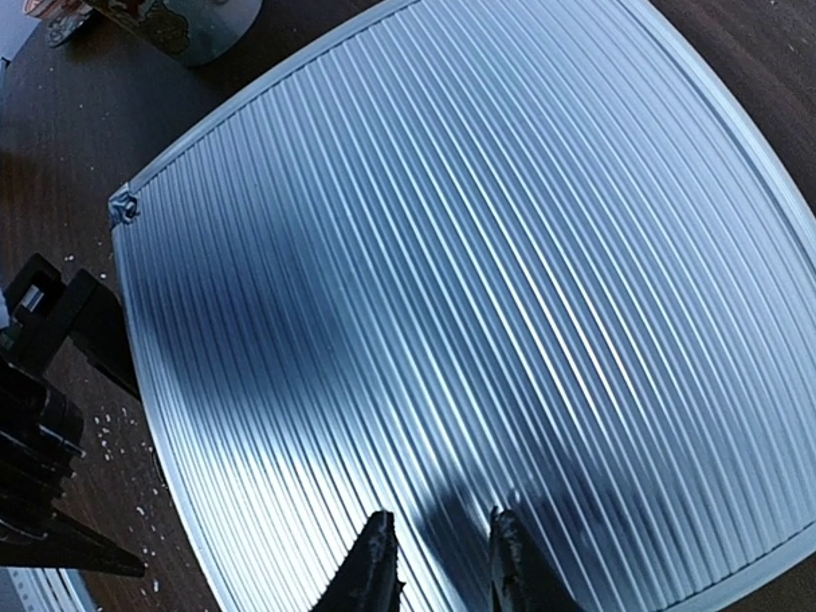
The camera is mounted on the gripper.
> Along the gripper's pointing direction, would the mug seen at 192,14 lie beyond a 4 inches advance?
Yes.
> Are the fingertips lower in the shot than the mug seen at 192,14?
Yes.
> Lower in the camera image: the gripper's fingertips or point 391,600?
Point 391,600.
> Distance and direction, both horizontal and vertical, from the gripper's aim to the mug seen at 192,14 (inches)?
5 left, 6 up
